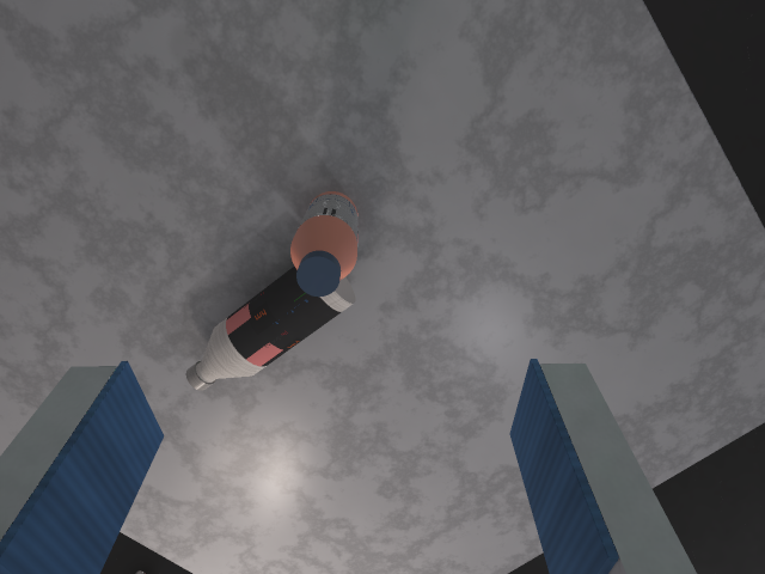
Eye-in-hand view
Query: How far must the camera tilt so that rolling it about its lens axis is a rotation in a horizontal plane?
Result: approximately 23 deg
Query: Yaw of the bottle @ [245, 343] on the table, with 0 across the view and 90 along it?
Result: approximately 37 deg
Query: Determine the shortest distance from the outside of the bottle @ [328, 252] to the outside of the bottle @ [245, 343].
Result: approximately 6 millimetres
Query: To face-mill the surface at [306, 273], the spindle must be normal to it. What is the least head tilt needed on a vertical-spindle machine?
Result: approximately 0 deg
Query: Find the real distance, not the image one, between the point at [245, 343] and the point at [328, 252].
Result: approximately 182 millimetres
